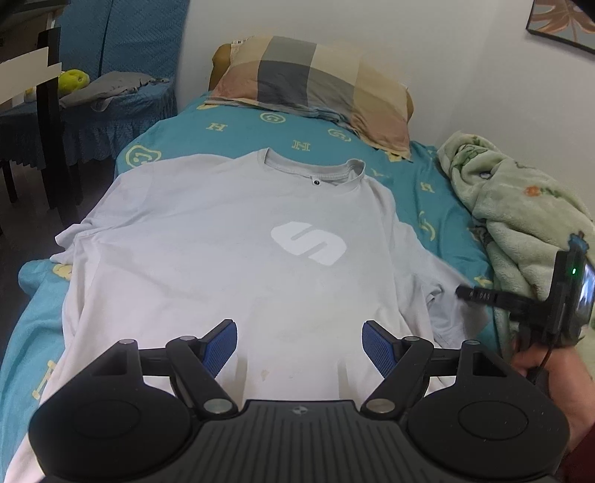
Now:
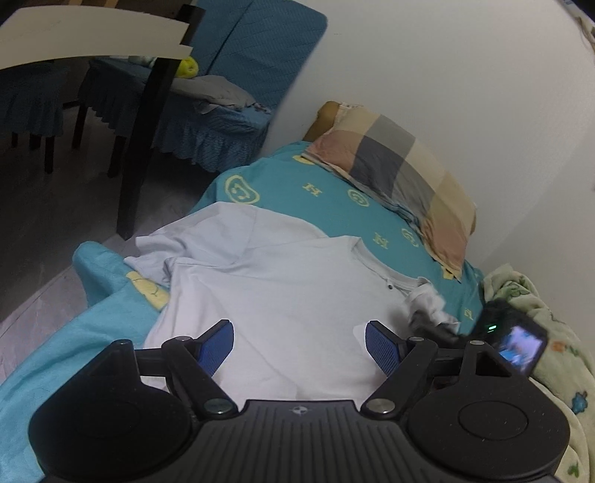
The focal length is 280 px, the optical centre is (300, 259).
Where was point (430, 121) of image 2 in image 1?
[328, 24]
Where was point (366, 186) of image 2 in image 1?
[279, 104]
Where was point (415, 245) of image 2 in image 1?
[347, 140]
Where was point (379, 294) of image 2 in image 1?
[305, 192]
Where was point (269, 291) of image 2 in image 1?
[172, 226]
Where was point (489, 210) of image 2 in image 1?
[422, 88]
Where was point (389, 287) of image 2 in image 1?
[316, 182]
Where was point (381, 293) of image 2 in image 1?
[308, 191]
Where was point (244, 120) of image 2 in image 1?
[141, 97]
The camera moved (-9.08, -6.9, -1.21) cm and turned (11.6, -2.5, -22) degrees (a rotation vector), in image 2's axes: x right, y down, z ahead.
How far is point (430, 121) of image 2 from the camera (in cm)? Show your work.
Match in image 1: (328, 24)
Lens distortion: too large to triangulate
Estimated depth ≈ 100.9 cm
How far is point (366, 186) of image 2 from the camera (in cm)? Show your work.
Match in image 1: (279, 104)
Lens distortion: too large to triangulate
Estimated depth ≈ 87.1 cm
